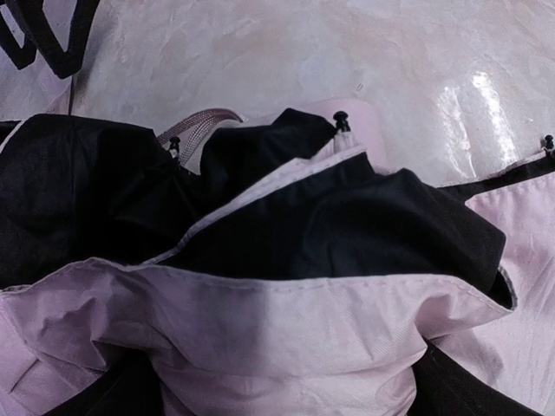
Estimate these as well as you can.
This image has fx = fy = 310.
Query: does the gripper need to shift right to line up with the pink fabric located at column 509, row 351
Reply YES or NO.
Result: YES
